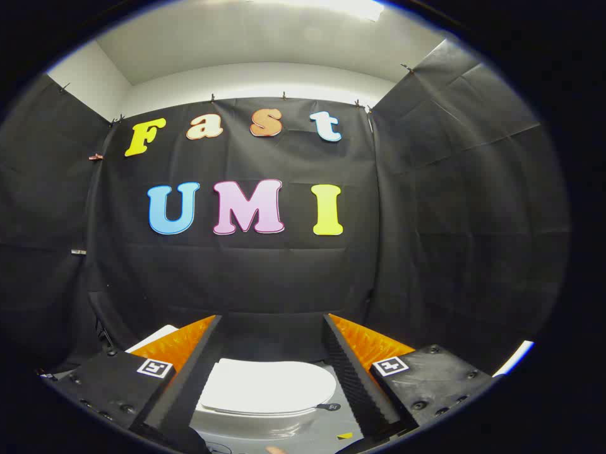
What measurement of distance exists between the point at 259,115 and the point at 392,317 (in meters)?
1.605

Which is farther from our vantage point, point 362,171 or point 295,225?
point 362,171

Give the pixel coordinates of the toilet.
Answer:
[260, 425]

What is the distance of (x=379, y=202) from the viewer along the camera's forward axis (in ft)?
3.862

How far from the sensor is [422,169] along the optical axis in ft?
3.016

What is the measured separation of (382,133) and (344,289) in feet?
3.736

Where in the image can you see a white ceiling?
(243,38)

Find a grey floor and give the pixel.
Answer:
(322, 434)

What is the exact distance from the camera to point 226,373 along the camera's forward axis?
517mm

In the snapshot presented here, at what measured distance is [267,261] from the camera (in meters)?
0.948

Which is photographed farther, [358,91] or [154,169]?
[358,91]

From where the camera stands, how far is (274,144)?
44.56 inches

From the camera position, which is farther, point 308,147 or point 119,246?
point 308,147

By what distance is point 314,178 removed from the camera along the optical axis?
1.118 m

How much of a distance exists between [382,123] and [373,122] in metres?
0.104

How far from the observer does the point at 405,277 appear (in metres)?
0.947

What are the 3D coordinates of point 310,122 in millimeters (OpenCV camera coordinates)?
(76, -804, 1231)

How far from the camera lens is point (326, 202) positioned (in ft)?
3.584

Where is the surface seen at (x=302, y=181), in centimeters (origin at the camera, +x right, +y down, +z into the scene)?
(-0.1, -27.9, 109.4)

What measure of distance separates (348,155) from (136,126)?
4.996ft
